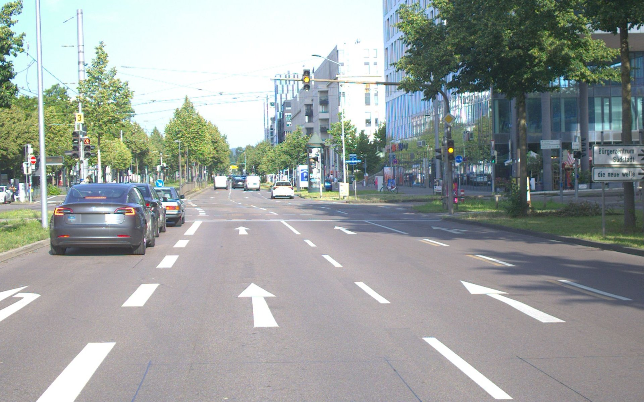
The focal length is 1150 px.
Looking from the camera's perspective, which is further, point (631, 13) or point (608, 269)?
point (631, 13)

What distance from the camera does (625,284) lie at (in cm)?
1712

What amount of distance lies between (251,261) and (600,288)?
8.24 meters

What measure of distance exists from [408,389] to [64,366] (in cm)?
301

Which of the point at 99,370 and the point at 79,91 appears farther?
the point at 79,91

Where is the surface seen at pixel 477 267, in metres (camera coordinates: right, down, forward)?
(2.89, 1.28, 21.10)

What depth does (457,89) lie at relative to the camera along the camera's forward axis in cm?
3813

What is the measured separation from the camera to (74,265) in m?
22.0

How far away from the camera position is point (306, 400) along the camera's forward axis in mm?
8056

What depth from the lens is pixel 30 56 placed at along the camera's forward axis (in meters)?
25.2

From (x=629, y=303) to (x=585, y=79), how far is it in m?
23.9

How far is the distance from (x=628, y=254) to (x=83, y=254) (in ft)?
35.7

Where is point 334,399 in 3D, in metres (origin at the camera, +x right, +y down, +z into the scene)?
(0.11, 1.42, 8.14)

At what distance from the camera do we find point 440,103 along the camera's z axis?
3870 cm

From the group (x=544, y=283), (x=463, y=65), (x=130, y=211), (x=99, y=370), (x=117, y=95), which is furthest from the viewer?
(x=117, y=95)

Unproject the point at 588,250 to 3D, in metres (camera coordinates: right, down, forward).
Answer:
(6.07, 1.21, 25.95)

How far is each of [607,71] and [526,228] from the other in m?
8.33

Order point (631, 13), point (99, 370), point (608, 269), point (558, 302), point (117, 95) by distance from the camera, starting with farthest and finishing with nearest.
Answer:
1. point (117, 95)
2. point (631, 13)
3. point (608, 269)
4. point (558, 302)
5. point (99, 370)

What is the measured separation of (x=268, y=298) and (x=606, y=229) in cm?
1914

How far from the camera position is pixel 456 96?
38878mm

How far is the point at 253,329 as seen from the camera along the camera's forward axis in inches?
478

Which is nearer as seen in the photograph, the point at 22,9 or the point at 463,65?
the point at 22,9

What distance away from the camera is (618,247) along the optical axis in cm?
2505
